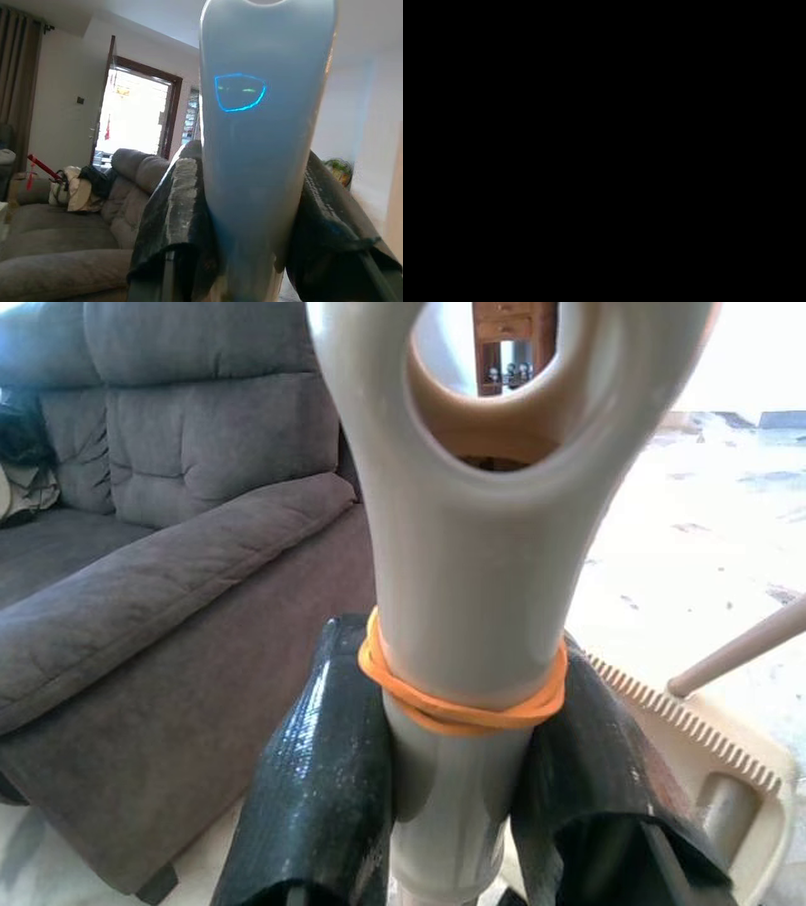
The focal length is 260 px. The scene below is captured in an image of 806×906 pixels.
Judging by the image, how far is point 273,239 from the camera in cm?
6.1

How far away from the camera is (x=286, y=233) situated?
61mm

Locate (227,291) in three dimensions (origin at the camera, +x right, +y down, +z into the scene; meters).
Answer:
(0.007, 0.038, 0.068)

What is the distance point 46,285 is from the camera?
2.688 feet

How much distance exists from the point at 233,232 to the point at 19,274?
1.052 m

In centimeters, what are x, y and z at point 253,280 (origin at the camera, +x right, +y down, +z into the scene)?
(1.3, 3.5, 6.6)

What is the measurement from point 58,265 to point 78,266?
0.068 metres

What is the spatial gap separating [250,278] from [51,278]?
101.0 centimetres

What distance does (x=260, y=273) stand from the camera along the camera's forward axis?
6.6cm

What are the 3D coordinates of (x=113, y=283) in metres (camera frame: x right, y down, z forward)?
(-0.315, 0.476, 0.891)

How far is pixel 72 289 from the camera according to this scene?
2.730 ft

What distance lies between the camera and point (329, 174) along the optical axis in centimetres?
6.3

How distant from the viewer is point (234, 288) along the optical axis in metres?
0.067

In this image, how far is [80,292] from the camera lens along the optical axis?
2.742ft

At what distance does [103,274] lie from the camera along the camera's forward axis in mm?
898
